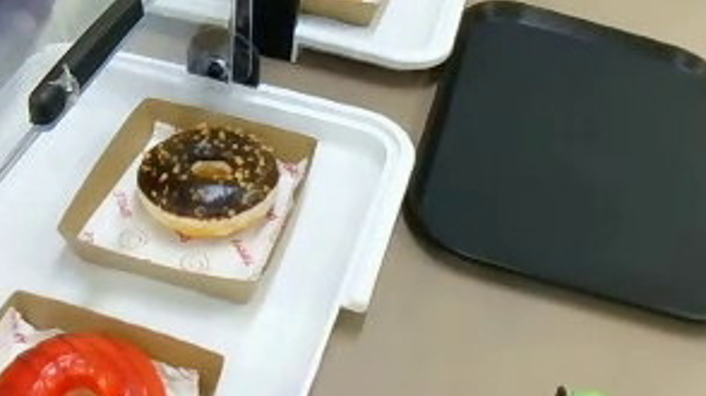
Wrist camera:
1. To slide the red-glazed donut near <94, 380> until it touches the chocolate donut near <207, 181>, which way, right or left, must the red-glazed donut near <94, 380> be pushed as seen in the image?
right
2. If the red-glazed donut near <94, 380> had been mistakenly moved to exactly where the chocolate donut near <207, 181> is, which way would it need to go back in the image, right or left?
left
